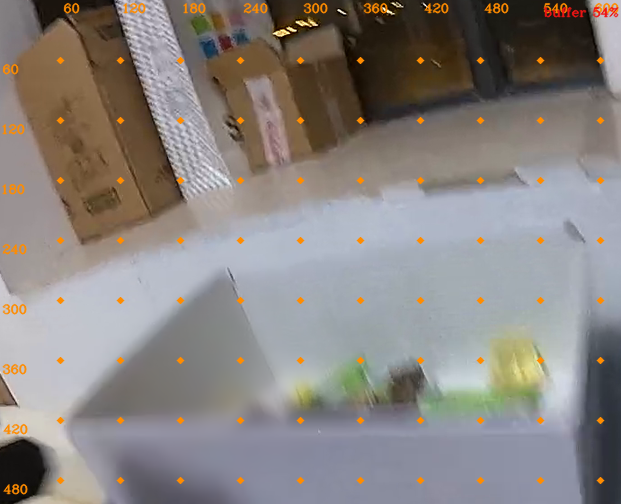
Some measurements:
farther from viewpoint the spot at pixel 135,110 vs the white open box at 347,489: the spot at pixel 135,110
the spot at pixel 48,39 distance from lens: 84.4 cm
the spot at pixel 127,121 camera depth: 88.6 cm
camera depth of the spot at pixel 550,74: 89.0 cm
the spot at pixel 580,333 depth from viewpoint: 19.7 cm
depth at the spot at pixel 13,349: 97.9 cm
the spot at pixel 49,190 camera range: 99.7 cm
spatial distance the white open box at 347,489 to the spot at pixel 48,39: 93.1 cm
